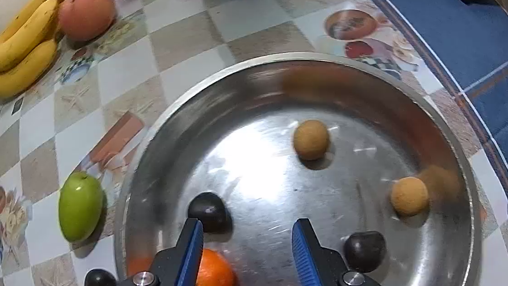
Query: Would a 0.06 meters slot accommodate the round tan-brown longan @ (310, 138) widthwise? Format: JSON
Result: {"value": true}
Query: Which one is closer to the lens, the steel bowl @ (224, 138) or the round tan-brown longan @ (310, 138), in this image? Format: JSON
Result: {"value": "round tan-brown longan"}
